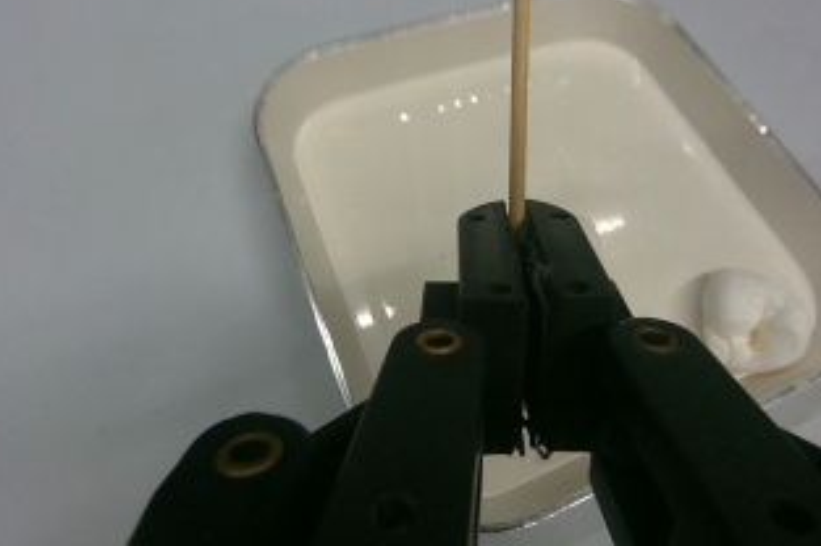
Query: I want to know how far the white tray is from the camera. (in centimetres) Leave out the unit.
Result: 19.5
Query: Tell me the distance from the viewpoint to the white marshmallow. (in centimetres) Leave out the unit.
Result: 15.5
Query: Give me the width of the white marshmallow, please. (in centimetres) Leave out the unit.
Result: 2.9
